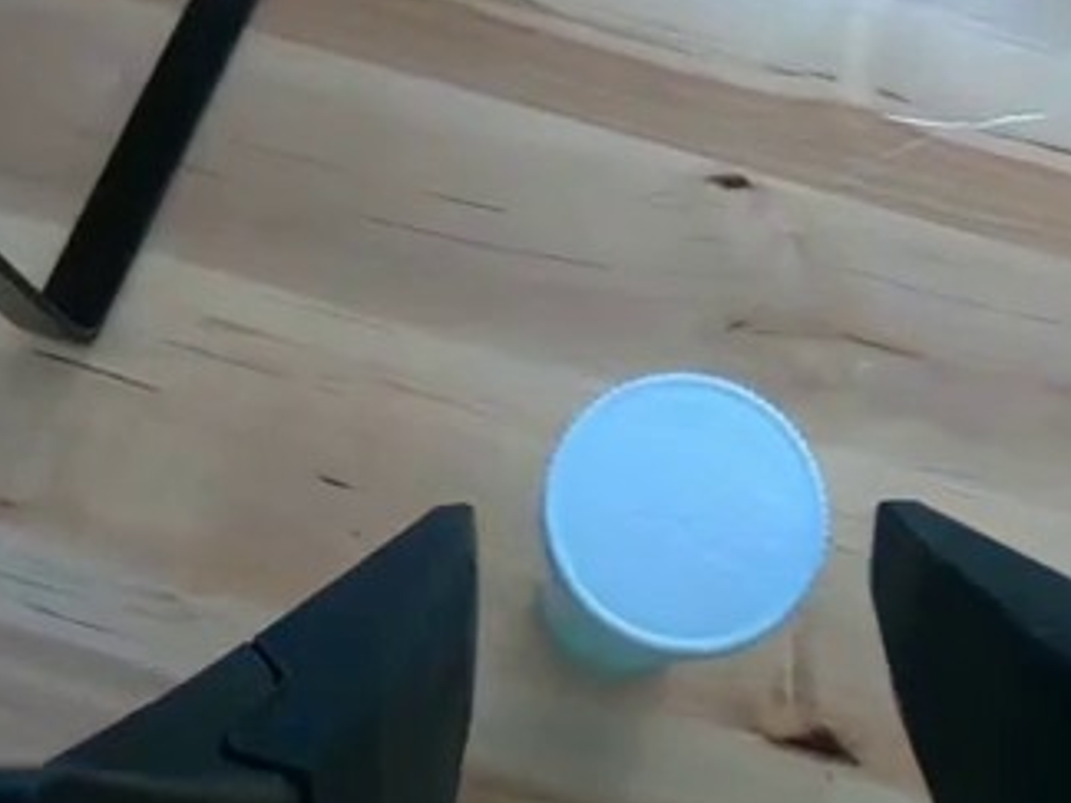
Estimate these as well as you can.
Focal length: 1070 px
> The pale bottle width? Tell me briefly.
It's about 0.026 metres across.
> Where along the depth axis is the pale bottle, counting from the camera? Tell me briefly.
Approximately 0.098 metres.
